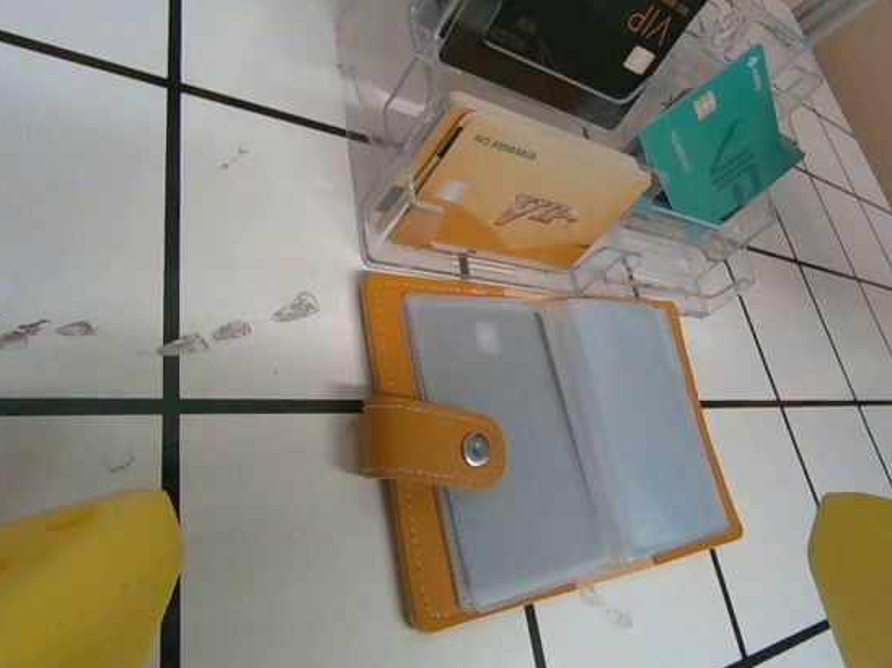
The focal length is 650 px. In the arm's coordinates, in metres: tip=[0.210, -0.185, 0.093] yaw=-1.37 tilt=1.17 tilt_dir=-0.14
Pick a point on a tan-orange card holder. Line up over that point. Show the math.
Tan-orange card holder: pixel (441, 455)
Spot straight below the gripper: (267, 593)
Gap right in the picture: about 0.034 m
Gap up in the picture: about 0.036 m
Picture right, in the arm's axes = (cos(yaw), sin(yaw)) = (cos(-1.37), sin(-1.37)) = (0.199, -0.980)
Picture up, in the arm's axes = (-sin(yaw), cos(yaw)) = (0.980, 0.199)
Move = gap right * picture right + gap up * picture up = 0.034 * (0.199, -0.980) + 0.036 * (0.980, 0.199) = (0.042, -0.026) m
New position = tip + move = (0.210, -0.185) + (0.042, -0.026) = (0.252, -0.211) m
Distance to move = sqrt(0.042^2 + (-0.026)^2) = 0.049 m
Lined up to begin with (within 0.02 m)? 0.049 >= 0.02, so no
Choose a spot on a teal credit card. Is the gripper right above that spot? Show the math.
Teal credit card: pixel (715, 149)
Spot straight below the gripper: (267, 593)
Gap right in the picture: about 0.129 m
Gap up in the picture: about 0.172 m
Picture right, in the arm's axes = (cos(yaw), sin(yaw)) = (cos(-1.37), sin(-1.37)) = (0.199, -0.980)
Picture up, in the arm's axes = (-sin(yaw), cos(yaw)) = (0.980, 0.199)
Move = gap right * picture right + gap up * picture up = 0.129 * (0.199, -0.980) + 0.172 * (0.980, 0.199) = (0.194, -0.092) m
New position = tip + move = (0.210, -0.185) + (0.194, -0.092) = (0.404, -0.277) m
Distance to move = sqrt(0.194^2 + (-0.092)^2) = 0.215 m
Lined up (within 0.02 m)? 0.215 >= 0.02, so no
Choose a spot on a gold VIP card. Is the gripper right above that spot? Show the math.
Gold VIP card: pixel (524, 189)
Spot straight below the gripper: (267, 593)
Gap right in the picture: about 0.049 m
Gap up in the picture: about 0.125 m
Picture right, in the arm's axes = (cos(yaw), sin(yaw)) = (cos(-1.37), sin(-1.37)) = (0.199, -0.980)
Picture up, in the arm's axes = (-sin(yaw), cos(yaw)) = (0.980, 0.199)
Move = gap right * picture right + gap up * picture up = 0.049 * (0.199, -0.980) + 0.125 * (0.980, 0.199) = (0.132, -0.023) m
New position = tip + move = (0.210, -0.185) + (0.132, -0.023) = (0.342, -0.208) m
Distance to move = sqrt(0.132^2 + (-0.023)^2) = 0.134 m
Lined up (within 0.02 m)? 0.134 >= 0.02, so no
